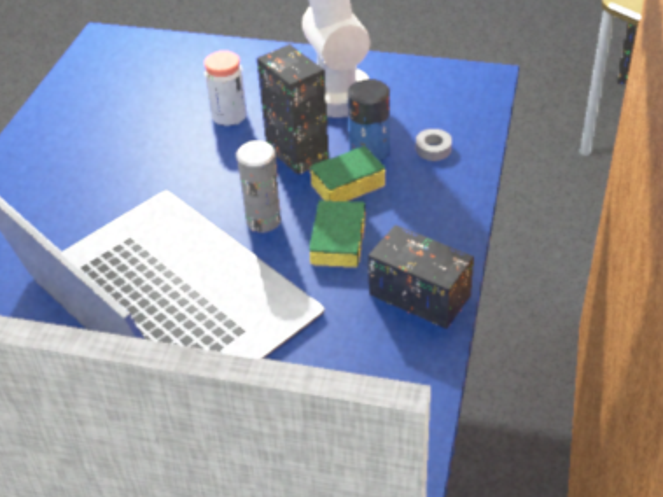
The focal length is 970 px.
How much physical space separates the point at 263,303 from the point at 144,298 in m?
0.164

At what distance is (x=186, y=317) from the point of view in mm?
1304

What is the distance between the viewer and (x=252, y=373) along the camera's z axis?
1.919ft

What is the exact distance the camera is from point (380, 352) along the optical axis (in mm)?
1263

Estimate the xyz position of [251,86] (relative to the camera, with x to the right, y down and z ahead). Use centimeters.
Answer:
(-14.2, -28.5, 170.5)

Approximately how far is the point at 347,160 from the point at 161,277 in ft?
1.110

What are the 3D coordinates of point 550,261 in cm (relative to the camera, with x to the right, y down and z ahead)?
(51.8, 3.1, 229.5)

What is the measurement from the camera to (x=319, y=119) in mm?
1483

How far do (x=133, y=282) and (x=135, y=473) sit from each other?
69.2cm

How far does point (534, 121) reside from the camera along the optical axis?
8.811ft

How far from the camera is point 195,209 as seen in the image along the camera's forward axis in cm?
147.8

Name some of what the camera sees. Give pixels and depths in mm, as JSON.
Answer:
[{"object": "box", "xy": [420, 275], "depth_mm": 1251}, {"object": "jar", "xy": [224, 88], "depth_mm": 1566}]

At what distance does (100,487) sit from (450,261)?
66.1 centimetres

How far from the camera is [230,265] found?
4.502 feet

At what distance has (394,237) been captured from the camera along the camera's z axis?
130.4 cm
